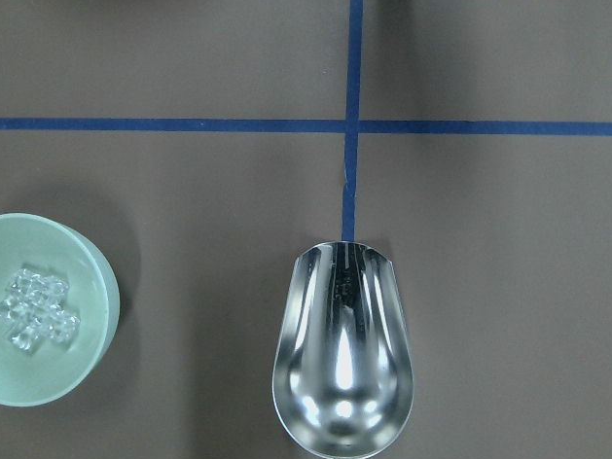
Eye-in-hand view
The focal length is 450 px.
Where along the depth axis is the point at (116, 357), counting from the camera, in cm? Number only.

36.8

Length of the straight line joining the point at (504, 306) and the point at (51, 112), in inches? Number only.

15.5

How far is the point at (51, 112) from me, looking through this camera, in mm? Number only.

371

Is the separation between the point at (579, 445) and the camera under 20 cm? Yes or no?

no

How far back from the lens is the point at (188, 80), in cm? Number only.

36.0

